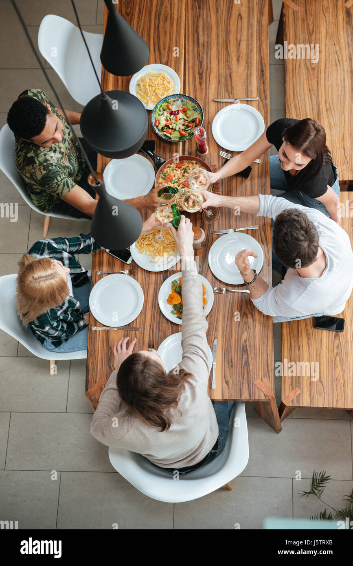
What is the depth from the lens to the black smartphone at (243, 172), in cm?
210.0
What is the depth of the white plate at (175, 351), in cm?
190.1
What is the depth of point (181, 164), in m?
2.039
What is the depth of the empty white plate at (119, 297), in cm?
198.8
